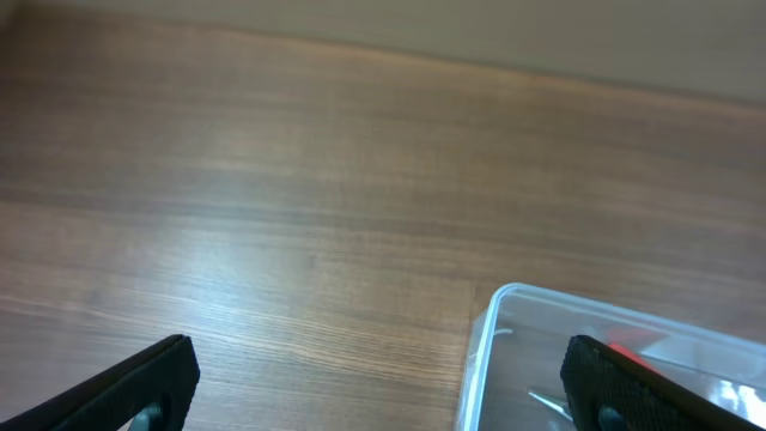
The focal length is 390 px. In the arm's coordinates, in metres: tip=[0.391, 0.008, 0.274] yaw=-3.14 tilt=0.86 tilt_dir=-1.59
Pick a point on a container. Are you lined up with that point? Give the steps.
Container: pixel (713, 363)
Spot straight below the gripper: (375, 375)
Offset right in the picture ≈ 0.322 m
Offset up in the picture ≈ 0.011 m
Picture right, in the arm's axes = (cos(yaw), sin(yaw)) = (cos(-3.14), sin(-3.14)) = (-1.000, -0.002)
Picture up, in the arm's axes = (-sin(yaw), cos(yaw)) = (0.002, -1.000)
Move = offset right × picture right + offset up × picture up = 0.322 × (-1.000, -0.002) + 0.011 × (0.002, -1.000) = (-0.322, -0.012) m
Target = tip + move = (0.391, 0.008) + (-0.322, -0.012) = (0.069, -0.004) m
Distance to move = √((-0.322)² + (-0.012)²) = 0.322 m
Lined up (within 0.02 m)? 0.322 ≥ 0.02, so no
